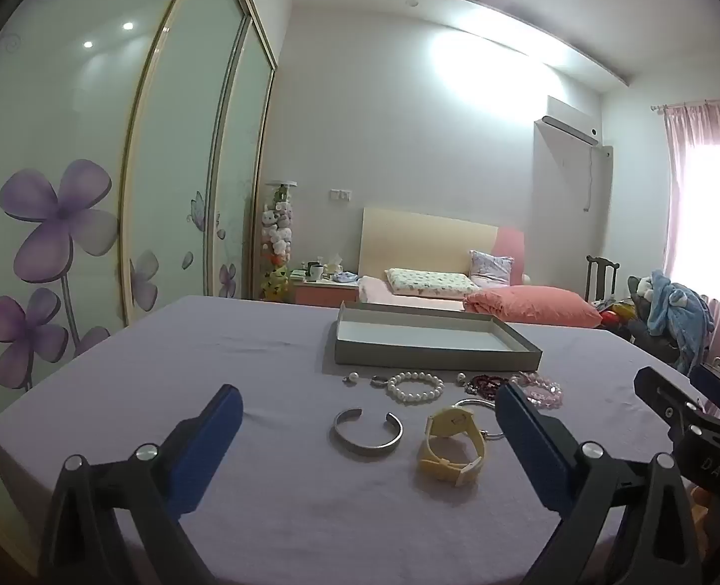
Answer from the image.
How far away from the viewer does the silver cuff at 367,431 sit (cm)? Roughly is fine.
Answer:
The silver cuff at 367,431 sits about 28cm away.
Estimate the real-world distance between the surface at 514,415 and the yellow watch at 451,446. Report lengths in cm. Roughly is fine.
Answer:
They're about 21cm apart.
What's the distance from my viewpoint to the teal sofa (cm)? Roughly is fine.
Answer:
I can't spot any teal sofa.
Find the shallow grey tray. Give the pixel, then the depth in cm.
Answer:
436,360, 42cm
